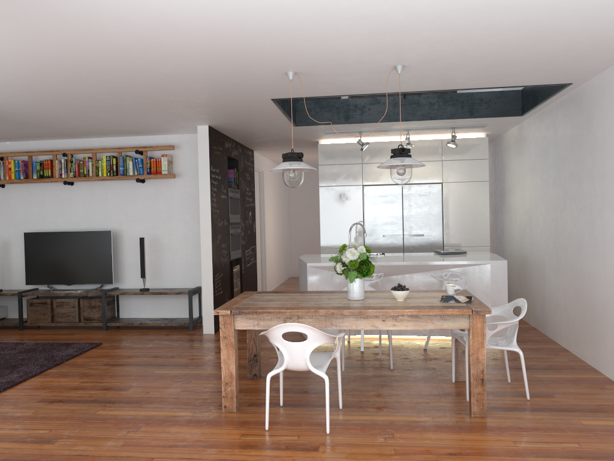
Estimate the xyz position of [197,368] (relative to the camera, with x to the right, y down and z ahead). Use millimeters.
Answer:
(-1017, 1279, 4944)

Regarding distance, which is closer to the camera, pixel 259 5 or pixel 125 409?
pixel 259 5

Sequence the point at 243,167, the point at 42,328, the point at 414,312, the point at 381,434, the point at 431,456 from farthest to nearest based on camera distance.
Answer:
1. the point at 243,167
2. the point at 42,328
3. the point at 414,312
4. the point at 381,434
5. the point at 431,456

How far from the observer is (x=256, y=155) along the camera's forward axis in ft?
29.8

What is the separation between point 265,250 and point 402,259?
13.6ft

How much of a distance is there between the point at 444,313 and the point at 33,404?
315 centimetres

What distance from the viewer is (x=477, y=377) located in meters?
3.58

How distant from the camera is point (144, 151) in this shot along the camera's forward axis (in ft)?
22.6

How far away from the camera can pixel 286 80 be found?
14.4 ft

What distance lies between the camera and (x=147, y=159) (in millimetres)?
6864

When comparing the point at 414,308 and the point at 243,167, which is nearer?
the point at 414,308

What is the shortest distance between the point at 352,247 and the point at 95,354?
3169mm

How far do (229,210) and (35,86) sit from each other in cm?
319

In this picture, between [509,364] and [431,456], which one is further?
[509,364]

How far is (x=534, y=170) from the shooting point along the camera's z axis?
245 inches

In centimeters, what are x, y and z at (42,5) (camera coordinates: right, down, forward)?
(-138, -117, 277)

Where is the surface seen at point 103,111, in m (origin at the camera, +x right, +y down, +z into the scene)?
(-2.09, -1.21, 5.45)

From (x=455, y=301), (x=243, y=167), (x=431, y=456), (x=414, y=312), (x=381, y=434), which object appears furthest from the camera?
(x=243, y=167)

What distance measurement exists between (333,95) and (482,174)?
3396mm

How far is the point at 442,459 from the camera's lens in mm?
2976

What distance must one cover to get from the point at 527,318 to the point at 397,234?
205 cm

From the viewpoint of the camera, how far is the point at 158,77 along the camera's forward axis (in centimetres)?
421

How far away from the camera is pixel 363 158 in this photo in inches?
302
